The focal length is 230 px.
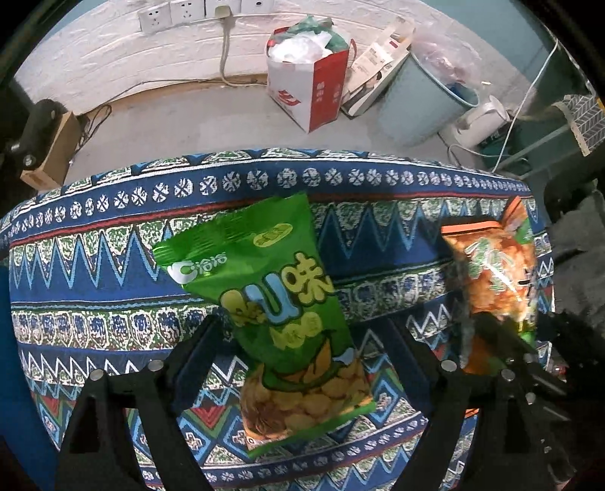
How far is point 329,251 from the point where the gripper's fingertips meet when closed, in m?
0.041

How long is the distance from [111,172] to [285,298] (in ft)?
0.442

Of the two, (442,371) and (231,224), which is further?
(231,224)

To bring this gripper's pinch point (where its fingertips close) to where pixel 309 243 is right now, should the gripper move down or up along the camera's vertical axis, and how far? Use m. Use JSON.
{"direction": "up", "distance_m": 0.039}

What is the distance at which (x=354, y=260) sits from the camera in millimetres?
143

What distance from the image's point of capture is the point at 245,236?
0.098 m

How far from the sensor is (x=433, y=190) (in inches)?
5.74

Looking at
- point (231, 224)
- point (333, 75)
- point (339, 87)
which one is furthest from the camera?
point (339, 87)

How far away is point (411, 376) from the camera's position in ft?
0.240

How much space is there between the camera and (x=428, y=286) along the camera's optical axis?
154 millimetres

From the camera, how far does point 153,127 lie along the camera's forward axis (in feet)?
1.597

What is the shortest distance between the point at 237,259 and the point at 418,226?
124mm

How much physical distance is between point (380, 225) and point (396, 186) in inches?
1.18

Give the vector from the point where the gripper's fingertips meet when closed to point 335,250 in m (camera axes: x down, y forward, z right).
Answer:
(-0.037, 0.009, 0.021)

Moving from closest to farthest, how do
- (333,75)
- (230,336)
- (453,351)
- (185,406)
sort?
(185,406) → (230,336) → (453,351) → (333,75)

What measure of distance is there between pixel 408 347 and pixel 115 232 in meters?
0.164

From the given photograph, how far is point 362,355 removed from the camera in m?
0.144

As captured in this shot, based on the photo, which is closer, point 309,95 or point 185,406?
point 185,406

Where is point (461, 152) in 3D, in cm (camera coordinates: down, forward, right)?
(-40.8, 69.8, 64.2)

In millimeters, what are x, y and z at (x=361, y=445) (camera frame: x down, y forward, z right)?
(151, 133, 48)

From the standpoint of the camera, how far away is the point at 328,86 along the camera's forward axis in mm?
408

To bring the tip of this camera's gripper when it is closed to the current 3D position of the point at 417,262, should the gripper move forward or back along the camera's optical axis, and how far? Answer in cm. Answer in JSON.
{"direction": "forward", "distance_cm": 2.0}

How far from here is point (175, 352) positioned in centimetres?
7.6

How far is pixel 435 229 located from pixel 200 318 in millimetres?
168

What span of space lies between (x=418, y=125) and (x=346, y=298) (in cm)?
64.0

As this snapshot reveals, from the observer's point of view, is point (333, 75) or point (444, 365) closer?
point (444, 365)

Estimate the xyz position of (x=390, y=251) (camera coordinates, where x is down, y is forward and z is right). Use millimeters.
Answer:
(-2, 147, 59)
